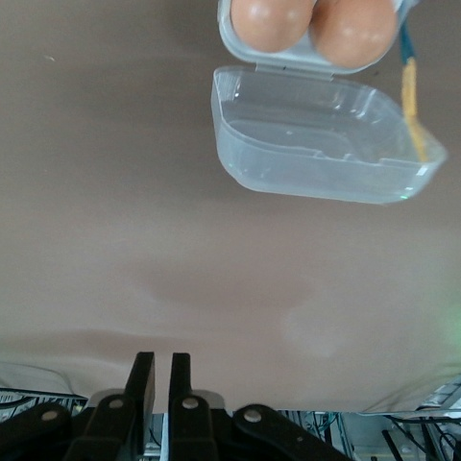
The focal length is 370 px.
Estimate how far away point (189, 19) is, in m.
0.234
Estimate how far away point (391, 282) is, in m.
0.421
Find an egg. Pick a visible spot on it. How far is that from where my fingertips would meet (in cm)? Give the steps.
Where the fingertips would meet: pixel (163, 375), depth ≈ 16.4 cm
Egg: pixel (270, 26), depth ≈ 19.3 cm
Forward = object depth - fingertip depth = 19.3 - 16.4 = 2.9 cm
Right of the fingertips ≈ 5.4 cm
Down from the fingertips ≈ -17.1 cm
Total distance = sqrt(forward^2 + right^2 + down^2) = sqrt(2.9^2 + 5.4^2 + (-17.1)^2) = 18.2 cm
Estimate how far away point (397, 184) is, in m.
0.166
